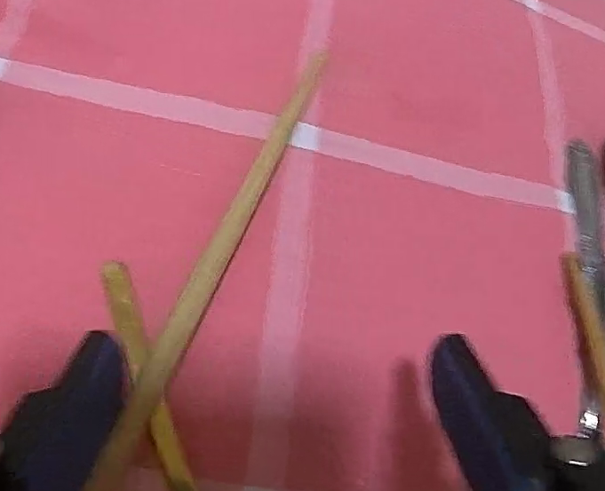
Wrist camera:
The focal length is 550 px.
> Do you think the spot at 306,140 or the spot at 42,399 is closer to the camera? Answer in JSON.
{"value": "spot at 42,399"}
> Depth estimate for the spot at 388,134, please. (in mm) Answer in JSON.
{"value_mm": 173}
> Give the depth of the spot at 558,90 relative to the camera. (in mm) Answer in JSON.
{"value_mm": 206}
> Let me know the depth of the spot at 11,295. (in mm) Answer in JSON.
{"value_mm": 120}
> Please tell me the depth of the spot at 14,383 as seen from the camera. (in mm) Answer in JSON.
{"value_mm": 111}
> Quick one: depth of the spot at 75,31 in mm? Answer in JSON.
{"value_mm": 157}
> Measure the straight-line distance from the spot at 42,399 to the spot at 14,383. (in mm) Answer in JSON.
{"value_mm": 33}
